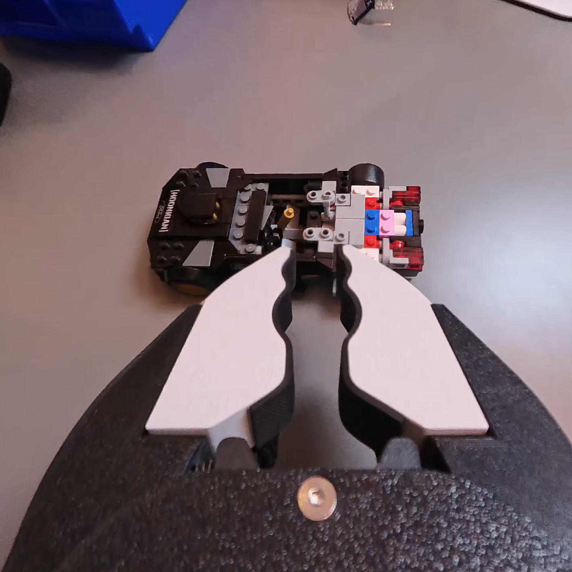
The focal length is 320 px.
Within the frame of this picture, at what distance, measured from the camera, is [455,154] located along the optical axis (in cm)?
20.3

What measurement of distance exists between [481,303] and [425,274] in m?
0.033

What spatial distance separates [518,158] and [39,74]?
405 mm

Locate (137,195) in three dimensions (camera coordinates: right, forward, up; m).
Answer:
(-0.104, 0.239, 0.065)

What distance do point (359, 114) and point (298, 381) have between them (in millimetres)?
191

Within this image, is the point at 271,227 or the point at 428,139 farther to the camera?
the point at 428,139

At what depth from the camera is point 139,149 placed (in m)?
0.255

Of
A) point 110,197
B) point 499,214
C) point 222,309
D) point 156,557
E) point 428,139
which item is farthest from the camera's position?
point 110,197

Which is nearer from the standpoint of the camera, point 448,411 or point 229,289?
point 448,411

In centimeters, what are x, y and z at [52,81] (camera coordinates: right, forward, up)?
(-20.5, 30.1, 18.2)

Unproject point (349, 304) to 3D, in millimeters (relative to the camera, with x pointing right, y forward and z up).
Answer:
(20, 98, -5)

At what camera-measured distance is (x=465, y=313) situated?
0.169 meters

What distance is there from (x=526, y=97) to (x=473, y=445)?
0.847ft

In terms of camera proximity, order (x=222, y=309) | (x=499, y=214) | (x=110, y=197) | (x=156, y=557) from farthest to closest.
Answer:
(x=110, y=197) → (x=499, y=214) → (x=222, y=309) → (x=156, y=557)

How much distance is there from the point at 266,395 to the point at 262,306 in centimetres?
3.1

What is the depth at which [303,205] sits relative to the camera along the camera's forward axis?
0.187 m

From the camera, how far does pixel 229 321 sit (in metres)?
0.091

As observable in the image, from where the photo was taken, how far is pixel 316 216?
18.0cm

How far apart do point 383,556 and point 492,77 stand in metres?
0.292

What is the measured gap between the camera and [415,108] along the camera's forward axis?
22.1 cm

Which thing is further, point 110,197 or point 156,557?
point 110,197

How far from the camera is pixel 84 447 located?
0.214ft

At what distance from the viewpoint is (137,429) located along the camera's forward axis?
68 mm
